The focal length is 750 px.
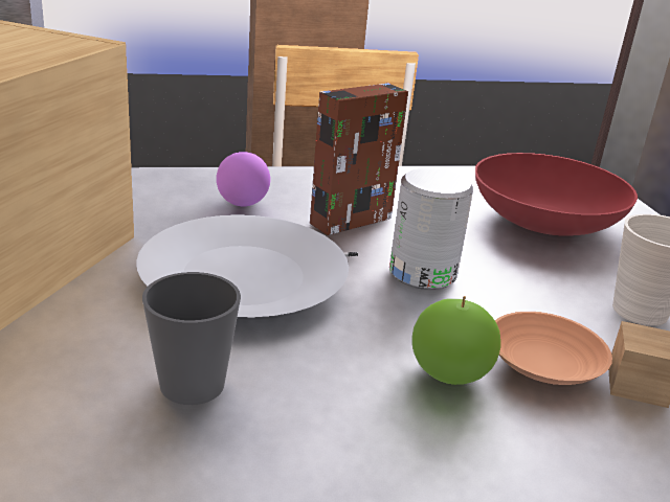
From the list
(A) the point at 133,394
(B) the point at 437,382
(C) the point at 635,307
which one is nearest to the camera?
(A) the point at 133,394

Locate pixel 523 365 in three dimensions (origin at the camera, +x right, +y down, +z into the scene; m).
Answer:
(0.168, 0.102, 0.671)

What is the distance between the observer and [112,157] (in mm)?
756

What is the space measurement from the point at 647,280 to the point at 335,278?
30.3cm

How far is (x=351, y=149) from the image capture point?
2.760 feet

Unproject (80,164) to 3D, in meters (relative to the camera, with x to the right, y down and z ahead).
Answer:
(-0.243, -0.082, 0.709)

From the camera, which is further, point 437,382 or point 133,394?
point 437,382

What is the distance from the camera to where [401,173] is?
1074mm

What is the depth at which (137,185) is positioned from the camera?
3.142 feet

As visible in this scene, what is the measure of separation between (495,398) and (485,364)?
3.8cm

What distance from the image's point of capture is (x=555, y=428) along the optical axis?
0.605 m

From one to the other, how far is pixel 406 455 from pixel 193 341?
0.592ft

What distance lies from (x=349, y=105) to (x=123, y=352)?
35.9 cm

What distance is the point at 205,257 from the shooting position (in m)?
0.796

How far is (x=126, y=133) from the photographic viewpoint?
2.524ft

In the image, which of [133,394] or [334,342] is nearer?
[133,394]

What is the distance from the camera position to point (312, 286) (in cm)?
75.3

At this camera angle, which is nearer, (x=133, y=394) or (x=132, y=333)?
(x=133, y=394)

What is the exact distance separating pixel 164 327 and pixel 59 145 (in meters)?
0.233

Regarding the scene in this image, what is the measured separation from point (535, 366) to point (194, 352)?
0.306 meters

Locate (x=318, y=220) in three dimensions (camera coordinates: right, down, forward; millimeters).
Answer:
(-19, -36, 883)

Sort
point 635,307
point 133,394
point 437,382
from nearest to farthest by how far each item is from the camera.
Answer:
1. point 133,394
2. point 437,382
3. point 635,307

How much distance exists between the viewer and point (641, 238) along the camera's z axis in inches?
28.34
